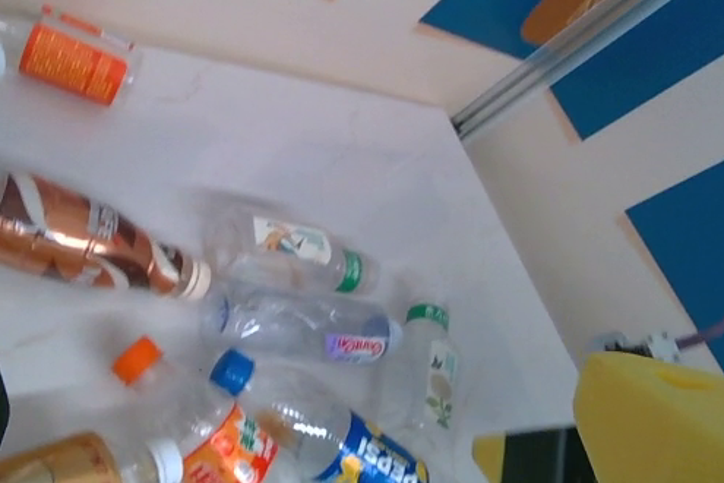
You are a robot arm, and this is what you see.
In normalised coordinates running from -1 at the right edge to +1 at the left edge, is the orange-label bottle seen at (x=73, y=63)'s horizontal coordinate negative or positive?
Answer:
positive
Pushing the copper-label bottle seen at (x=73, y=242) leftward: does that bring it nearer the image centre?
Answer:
no
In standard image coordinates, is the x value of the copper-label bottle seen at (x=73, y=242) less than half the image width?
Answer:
yes
